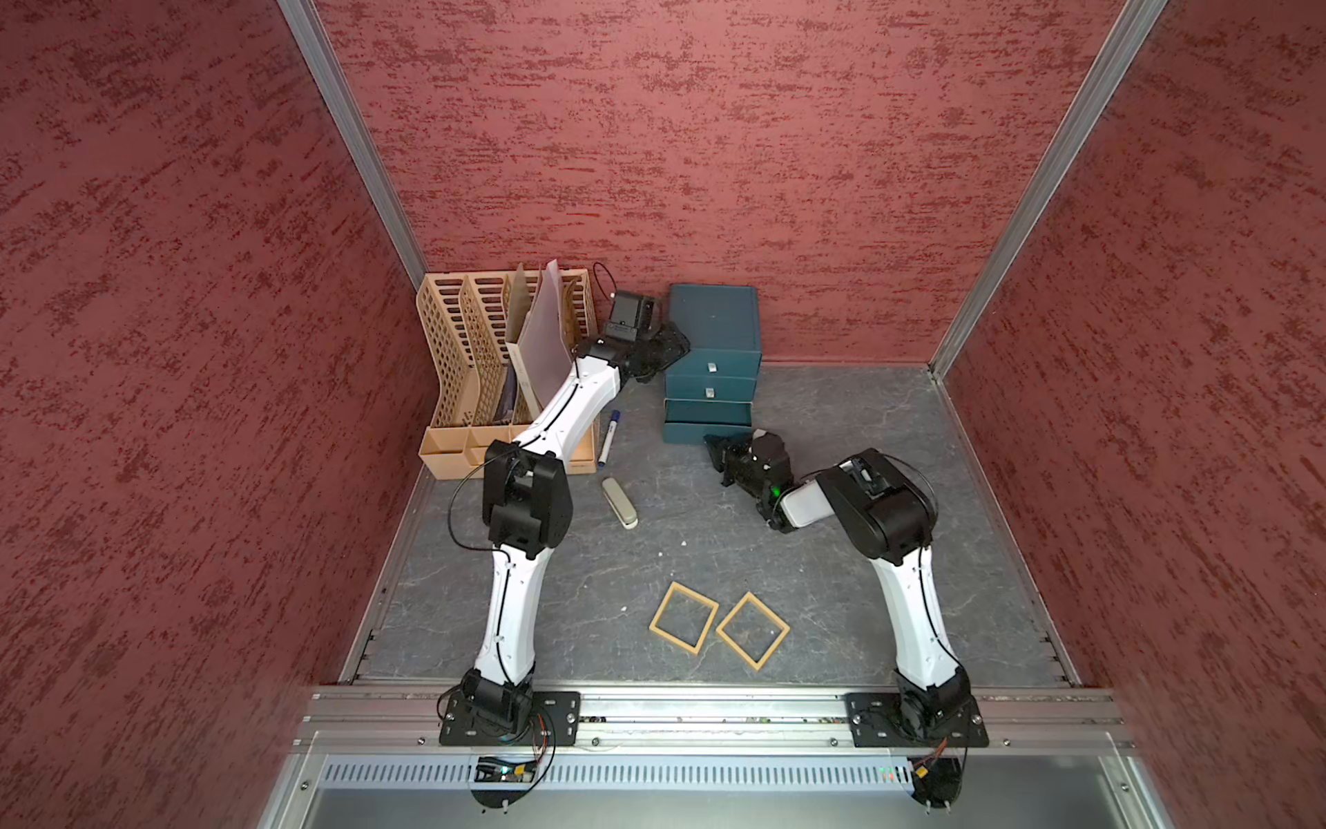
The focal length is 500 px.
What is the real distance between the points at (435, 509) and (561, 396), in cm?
51.6
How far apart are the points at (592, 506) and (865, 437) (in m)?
0.610
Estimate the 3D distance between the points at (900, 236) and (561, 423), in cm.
79.1
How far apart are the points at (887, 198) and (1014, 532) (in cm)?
70.9
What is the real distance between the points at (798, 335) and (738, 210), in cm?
36.7
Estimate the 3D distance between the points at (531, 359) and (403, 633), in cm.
50.8
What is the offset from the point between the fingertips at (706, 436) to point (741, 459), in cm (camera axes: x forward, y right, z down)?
-10.3, 6.0, 3.8
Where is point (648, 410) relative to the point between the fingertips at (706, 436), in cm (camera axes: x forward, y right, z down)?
9.3, -12.9, -5.7
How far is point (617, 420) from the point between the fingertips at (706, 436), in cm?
21.0
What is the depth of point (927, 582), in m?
0.629
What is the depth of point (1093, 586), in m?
0.817
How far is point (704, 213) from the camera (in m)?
0.956
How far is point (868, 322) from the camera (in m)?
1.185
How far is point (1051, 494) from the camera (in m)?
0.905
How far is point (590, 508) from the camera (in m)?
0.986
